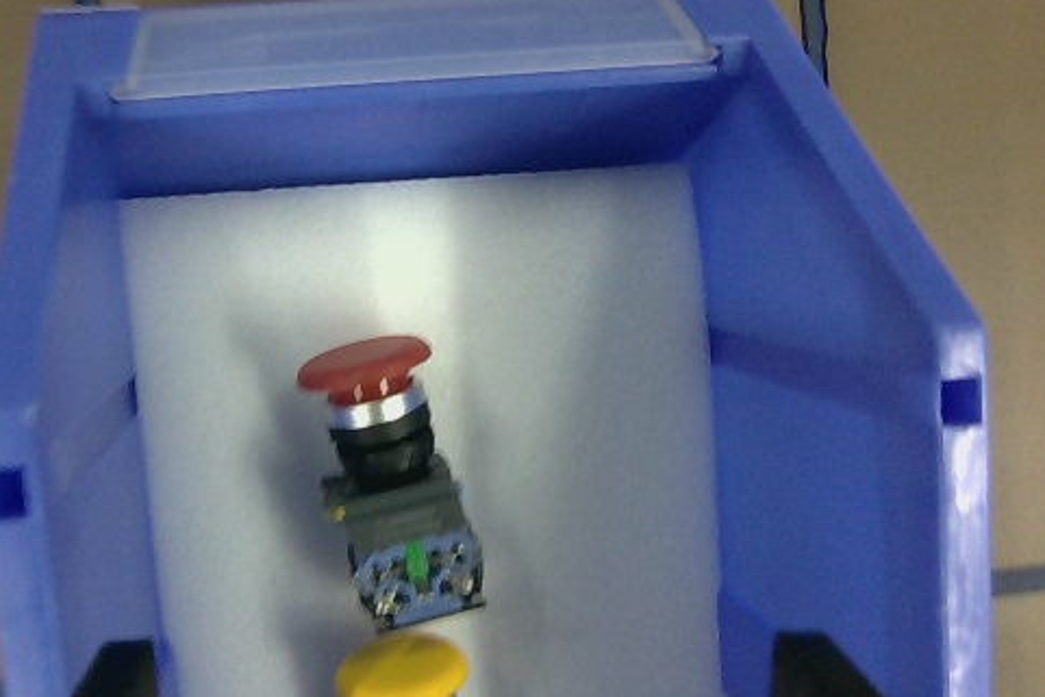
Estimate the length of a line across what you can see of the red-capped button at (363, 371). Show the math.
Physical size: about 3.5 cm
Edge pixels: (301, 385), (428, 357)
Size in the image = sqrt((428 - 301)^2 + (385 - 357)^2) = 130 px
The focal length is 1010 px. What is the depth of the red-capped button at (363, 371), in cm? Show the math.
Distance from the camera = focal length * physical size / size in the image = 1010 * 3.5 / 130 = 27.2 cm
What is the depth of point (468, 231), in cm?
29.8
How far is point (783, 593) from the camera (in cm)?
27.6
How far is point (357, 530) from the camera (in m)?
0.267
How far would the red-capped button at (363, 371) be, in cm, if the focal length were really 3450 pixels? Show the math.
Distance from the camera = focal length * physical size / size in the image = 3450 * 3.5 / 130 = 92.9 cm
